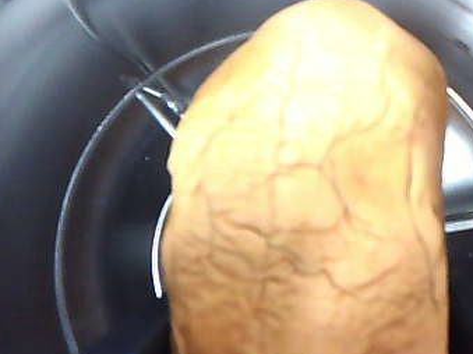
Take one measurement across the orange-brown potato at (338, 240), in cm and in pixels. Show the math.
Actual size ≈ 4.5 cm
Edges: (162, 240), (444, 240)
Size in pixels = 444 - 162 = 282 px
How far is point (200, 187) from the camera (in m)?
0.096
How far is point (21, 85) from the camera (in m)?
0.146
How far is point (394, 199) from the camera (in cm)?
9.6
